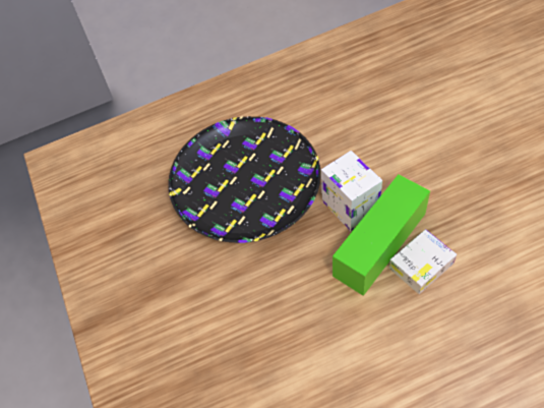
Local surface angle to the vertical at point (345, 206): 0 degrees
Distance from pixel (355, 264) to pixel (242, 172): 27 centimetres
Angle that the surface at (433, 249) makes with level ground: 0 degrees
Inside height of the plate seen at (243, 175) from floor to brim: 2 centimetres
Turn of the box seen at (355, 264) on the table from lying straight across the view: 52 degrees
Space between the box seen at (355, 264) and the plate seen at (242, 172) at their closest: 9 centimetres
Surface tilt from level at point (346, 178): 0 degrees
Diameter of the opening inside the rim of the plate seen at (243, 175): 24 centimetres
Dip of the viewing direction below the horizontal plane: 57 degrees
